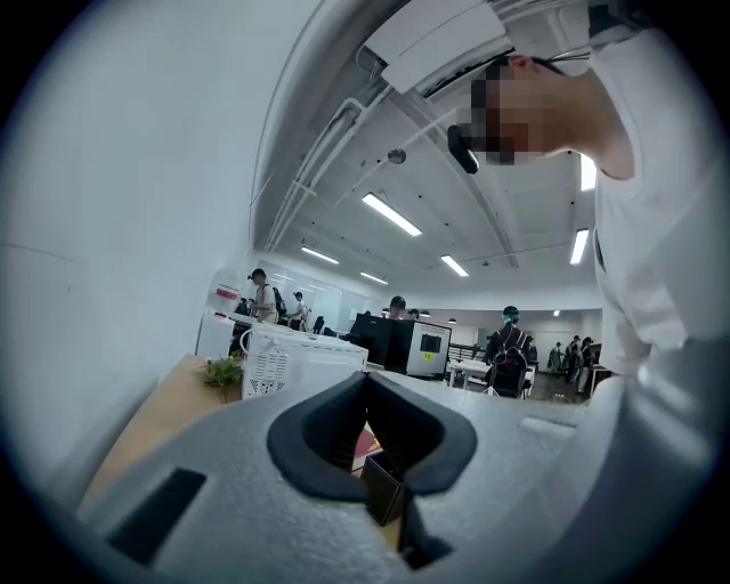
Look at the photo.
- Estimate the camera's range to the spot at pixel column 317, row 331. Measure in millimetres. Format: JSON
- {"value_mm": 5473}
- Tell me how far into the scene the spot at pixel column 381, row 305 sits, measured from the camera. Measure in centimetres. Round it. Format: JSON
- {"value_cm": 614}
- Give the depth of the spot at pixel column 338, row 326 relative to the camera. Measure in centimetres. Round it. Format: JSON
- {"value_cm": 576}
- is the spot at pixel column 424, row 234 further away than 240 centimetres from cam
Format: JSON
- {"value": true}
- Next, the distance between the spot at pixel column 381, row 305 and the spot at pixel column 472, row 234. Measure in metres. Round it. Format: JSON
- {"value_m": 3.71}
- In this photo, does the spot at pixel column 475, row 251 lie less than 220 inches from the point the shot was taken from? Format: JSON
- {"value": true}
